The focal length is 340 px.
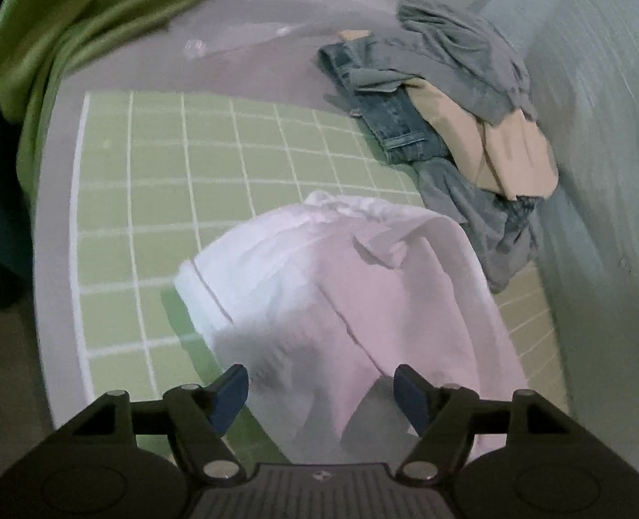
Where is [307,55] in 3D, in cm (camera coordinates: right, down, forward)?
(-1.5, -26.9, 38.7)

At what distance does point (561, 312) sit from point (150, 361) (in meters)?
0.62

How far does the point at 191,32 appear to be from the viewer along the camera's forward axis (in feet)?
0.96

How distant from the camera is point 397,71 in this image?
1.074ft

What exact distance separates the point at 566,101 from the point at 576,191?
155mm

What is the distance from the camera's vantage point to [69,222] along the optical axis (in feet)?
0.59

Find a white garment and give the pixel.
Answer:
(344, 289)

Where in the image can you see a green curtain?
(73, 18)

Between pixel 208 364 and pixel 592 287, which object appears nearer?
pixel 208 364

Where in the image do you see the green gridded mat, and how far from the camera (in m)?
(150, 181), 0.220 m

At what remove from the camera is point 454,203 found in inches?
15.05

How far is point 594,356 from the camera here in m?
0.42

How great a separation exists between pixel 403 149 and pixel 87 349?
346mm

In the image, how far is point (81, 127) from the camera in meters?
0.20

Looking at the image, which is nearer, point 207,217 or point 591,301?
point 207,217

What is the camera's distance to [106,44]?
23.0 cm

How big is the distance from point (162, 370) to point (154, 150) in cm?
16.2

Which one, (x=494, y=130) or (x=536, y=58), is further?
(x=536, y=58)

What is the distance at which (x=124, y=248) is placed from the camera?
0.637 feet

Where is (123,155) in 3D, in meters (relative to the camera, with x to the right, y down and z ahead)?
(-0.145, -0.081, 0.215)
